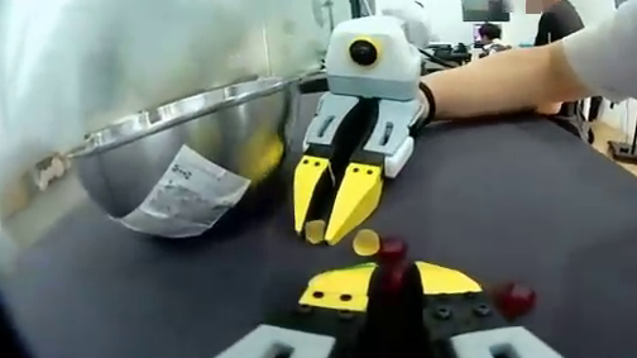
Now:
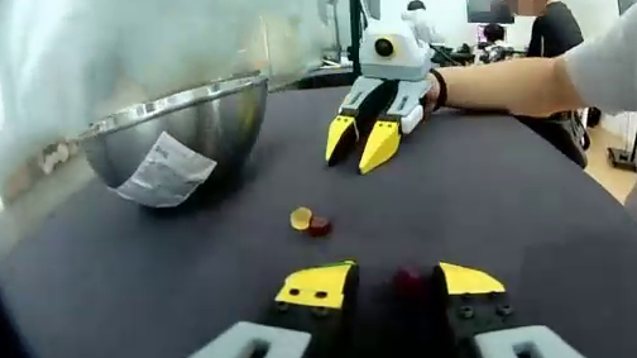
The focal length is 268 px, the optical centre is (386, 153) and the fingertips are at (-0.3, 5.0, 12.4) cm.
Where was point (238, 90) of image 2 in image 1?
[269, 92]
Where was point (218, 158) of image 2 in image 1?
[251, 176]
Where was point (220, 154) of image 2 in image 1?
[253, 171]
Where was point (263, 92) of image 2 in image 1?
[290, 95]
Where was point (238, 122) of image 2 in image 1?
[273, 129]
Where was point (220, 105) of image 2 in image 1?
[249, 111]
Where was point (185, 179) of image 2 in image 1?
[211, 203]
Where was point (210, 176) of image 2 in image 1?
[242, 198]
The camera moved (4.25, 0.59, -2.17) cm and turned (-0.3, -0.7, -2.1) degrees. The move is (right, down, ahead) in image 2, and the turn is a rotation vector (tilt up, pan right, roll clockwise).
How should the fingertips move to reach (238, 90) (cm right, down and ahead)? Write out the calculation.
In image 1: (269, 92)
Lens distortion: too large to triangulate
Depth ~ 16.3 cm
Right of the camera ~ -10.4 cm
Down from the camera ~ -4.4 cm
From the fingertips = (right, down, depth) - fingertips = (-10.4, -4.4, 16.3) - (-0.3, 5.0, 12.4) = (-10.1, -9.4, 3.9) cm
Is that point where the fingertips would close? no
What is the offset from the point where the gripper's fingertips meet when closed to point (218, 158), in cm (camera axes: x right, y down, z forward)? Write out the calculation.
In image 1: (251, 176)
Lens distortion: too large to triangulate
Depth ~ 16.7 cm
Right of the camera ~ -12.3 cm
Down from the camera ~ 0.4 cm
From the fingertips = (right, down, depth) - fingertips = (-12.3, 0.4, 16.7) - (-0.3, 5.0, 12.4) = (-12.0, -4.6, 4.3) cm
Is that point where the fingertips would close? no
